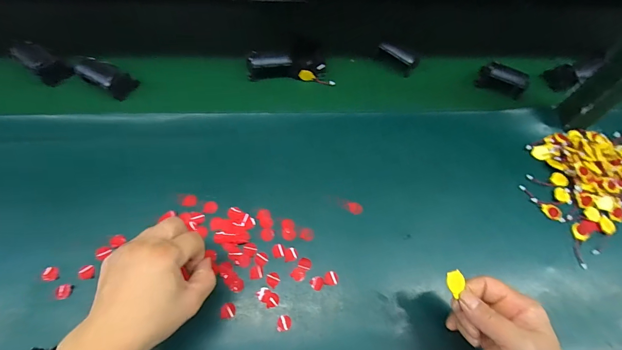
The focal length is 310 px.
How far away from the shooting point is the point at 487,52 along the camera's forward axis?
0.763 meters

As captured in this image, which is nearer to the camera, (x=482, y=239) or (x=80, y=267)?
(x=80, y=267)

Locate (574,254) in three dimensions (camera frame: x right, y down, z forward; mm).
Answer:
(338, 102, 402)

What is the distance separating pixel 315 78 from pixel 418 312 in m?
0.376

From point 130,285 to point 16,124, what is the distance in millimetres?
353

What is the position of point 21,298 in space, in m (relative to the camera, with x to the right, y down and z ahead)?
(-0.318, 0.136, 0.343)

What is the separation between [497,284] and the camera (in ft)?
0.973

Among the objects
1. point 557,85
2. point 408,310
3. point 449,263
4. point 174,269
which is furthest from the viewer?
point 557,85

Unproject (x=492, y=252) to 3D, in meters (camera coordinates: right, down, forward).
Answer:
(0.236, 0.101, 0.406)

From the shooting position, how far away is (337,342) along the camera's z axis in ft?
1.113

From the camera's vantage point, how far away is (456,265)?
396 millimetres

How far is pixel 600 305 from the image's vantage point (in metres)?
0.375

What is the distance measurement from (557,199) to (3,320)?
68.8cm

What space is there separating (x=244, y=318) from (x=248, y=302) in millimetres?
17

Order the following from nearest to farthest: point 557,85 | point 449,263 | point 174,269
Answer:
point 174,269 → point 449,263 → point 557,85

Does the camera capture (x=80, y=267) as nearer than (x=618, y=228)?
Yes

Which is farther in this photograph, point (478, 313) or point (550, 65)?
point (550, 65)

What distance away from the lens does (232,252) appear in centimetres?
37.6

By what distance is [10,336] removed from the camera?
0.324 metres

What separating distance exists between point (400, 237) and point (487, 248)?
0.381 ft

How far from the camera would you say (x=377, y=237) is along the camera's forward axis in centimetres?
40.0

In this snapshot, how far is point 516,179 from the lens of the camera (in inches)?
17.59

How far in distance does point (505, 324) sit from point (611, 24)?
609 mm
